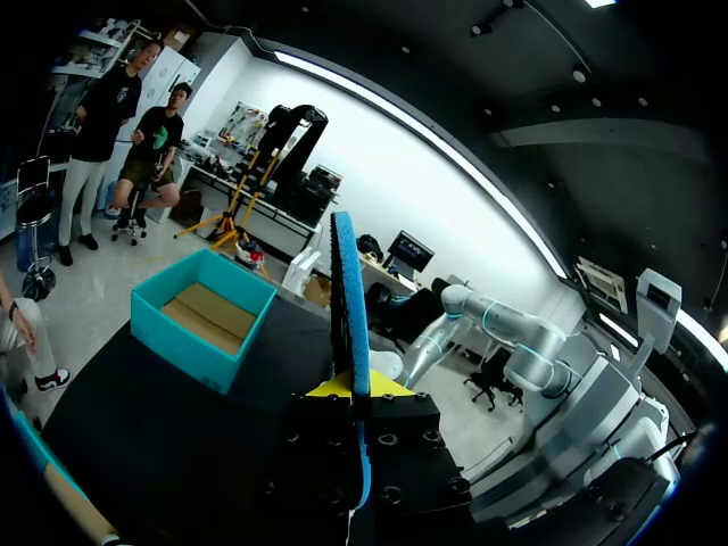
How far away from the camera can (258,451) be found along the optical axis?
380 millimetres

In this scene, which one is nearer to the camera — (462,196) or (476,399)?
(476,399)

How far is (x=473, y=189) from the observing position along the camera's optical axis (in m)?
3.161

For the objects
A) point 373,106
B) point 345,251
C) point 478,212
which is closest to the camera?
point 345,251

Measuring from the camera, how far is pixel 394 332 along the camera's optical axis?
9.007ft

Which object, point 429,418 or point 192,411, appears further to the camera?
point 192,411

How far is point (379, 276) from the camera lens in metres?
3.170

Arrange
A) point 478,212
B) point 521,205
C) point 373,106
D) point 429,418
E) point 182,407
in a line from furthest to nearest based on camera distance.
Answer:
point 478,212, point 521,205, point 373,106, point 182,407, point 429,418

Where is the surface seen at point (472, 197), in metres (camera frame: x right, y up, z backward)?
(1.659, 1.223, -3.199)

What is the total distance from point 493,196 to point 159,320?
12.255 feet

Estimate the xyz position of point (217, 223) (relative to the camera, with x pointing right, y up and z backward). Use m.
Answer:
(-1.791, 0.686, -2.545)

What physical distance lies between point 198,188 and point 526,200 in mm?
4796

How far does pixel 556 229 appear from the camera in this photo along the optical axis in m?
3.024

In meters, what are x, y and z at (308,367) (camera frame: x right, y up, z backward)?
(-0.172, -0.287, -0.724)

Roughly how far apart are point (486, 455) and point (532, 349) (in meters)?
2.315

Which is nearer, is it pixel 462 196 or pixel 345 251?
pixel 345 251

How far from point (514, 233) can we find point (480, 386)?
2548 mm

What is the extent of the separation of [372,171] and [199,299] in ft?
9.274

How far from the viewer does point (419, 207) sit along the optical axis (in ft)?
10.430

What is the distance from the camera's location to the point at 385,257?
3.312 m

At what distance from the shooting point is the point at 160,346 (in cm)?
39.1

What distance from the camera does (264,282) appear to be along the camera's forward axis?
0.736 m

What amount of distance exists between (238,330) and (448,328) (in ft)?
2.301
